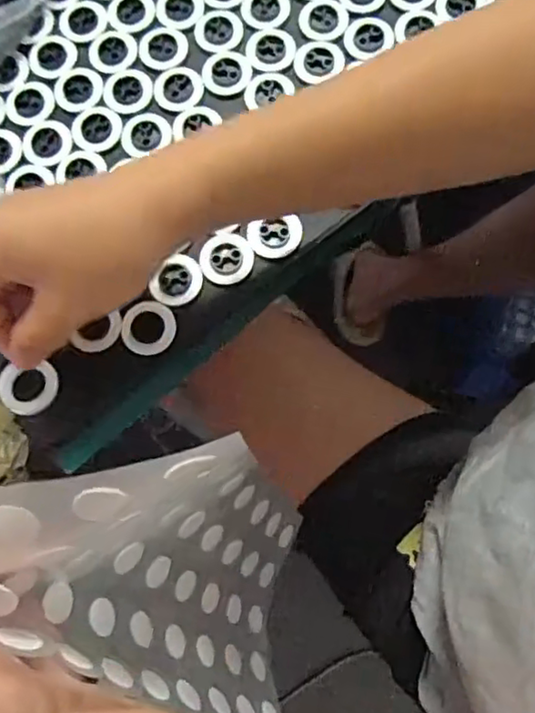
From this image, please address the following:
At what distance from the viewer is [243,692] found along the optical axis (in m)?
0.365

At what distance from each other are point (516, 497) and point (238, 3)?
319 mm

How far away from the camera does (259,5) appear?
377 millimetres

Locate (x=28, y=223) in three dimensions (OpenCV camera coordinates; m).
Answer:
(-0.092, -0.050, 0.243)

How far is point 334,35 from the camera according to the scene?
0.371 meters

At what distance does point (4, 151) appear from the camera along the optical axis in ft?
1.164

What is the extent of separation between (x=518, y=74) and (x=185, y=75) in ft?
0.621

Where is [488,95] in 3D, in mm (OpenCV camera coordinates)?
(89, -104, 256)

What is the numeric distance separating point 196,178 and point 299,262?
4.33 inches

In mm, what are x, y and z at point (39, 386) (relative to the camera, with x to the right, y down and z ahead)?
(-111, 16, 303)

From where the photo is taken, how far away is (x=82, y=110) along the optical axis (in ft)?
1.182

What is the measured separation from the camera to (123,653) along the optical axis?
29.2 cm

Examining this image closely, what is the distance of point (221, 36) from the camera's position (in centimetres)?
37.1

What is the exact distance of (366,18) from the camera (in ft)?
1.221

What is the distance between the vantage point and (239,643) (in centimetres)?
39.3

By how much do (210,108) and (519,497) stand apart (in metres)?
0.266
